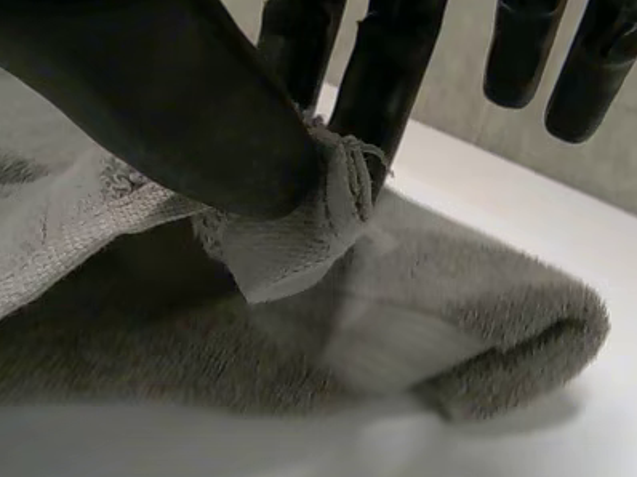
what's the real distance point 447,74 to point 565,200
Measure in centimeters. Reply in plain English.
Roughly 19.3 centimeters in a straight line.

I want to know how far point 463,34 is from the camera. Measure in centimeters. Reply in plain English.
The camera is 65.5 centimeters from point 463,34.

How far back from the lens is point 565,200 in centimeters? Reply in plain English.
I'd say 57.2 centimeters.

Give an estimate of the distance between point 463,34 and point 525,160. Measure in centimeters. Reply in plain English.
It's about 14.5 centimeters.

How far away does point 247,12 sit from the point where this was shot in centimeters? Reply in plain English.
Somewhere near 83.5 centimeters.

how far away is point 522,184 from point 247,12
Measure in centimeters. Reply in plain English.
The distance is about 44.6 centimeters.

